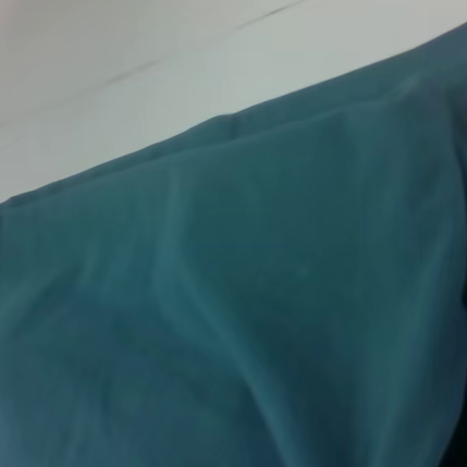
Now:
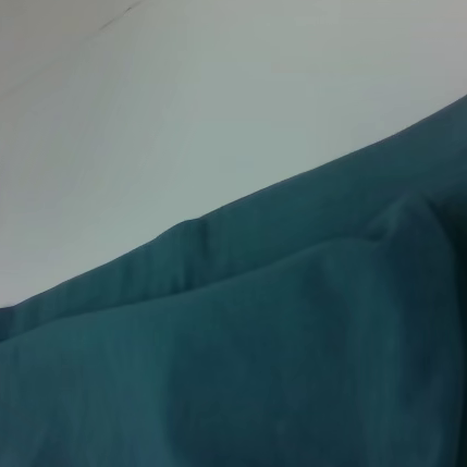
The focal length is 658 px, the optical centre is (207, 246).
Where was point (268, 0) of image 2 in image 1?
[292, 82]
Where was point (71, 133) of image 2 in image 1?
[64, 176]
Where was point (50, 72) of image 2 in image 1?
[52, 110]
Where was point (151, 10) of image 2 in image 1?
[168, 68]
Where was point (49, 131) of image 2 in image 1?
[41, 169]
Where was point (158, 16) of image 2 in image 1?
[174, 76]
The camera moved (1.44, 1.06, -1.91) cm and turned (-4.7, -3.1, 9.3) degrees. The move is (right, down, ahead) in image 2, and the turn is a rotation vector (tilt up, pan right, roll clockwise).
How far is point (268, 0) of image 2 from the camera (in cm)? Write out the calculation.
In image 1: (292, 82)
Lens distortion: small
Without the rotation = (292, 82) rotated by (4.7, 3.1, -9.3) degrees = (298, 7)
Parallax in x = 298 - 268 = 30 px
Pixels from centre = 298 - 207 = 91 px
Depth = (focal length × move right - pixels from centre × move ahead) / parallax = (658 × 1.44 - 91 × (-1.91)) / 30 = (947.52 - (-173.81)) / 30 = 1121.33 / 30 = 37.4 cm
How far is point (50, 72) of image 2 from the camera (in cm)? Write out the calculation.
In image 1: (52, 110)
Lens distortion: small
Without the rotation = (52, 110) rotated by (4.7, 3.1, -9.3) degrees = (62, 79)
Parallax in x = 62 - 50 = 12 px
Pixels from centre = 62 - 207 = -145 px
Depth = (focal length × move right - pixels from centre × move ahead) / parallax = (658 × 1.44 - (-145) × (-1.91)) / 12 = (947.52 - 276.95) / 12 = 670.57 / 12 = 55.9 cm
